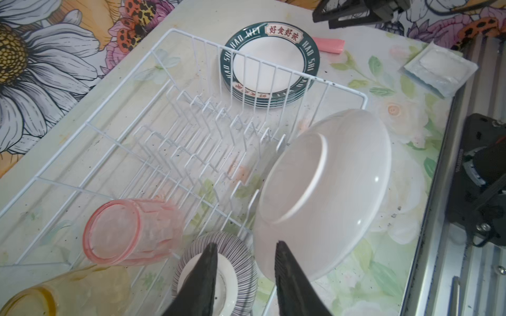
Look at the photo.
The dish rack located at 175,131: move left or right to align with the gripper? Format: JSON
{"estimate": "right"}
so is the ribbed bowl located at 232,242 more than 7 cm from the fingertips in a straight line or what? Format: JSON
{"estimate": true}
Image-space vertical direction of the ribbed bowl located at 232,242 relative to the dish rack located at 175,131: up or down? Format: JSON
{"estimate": "down"}
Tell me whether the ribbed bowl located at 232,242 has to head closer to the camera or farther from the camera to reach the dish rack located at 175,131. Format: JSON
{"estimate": "farther"}
